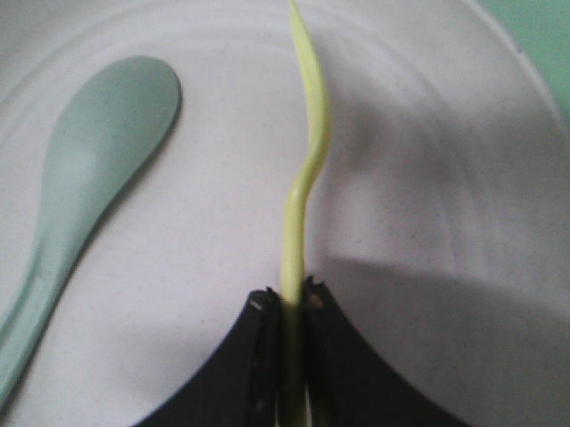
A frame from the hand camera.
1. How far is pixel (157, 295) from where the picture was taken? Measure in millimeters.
150
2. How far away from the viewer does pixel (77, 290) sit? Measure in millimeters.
154
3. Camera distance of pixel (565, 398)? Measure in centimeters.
11
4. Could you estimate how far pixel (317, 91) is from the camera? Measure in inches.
6
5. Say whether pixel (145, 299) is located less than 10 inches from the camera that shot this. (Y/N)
Y.
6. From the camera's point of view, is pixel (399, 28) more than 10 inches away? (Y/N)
N.
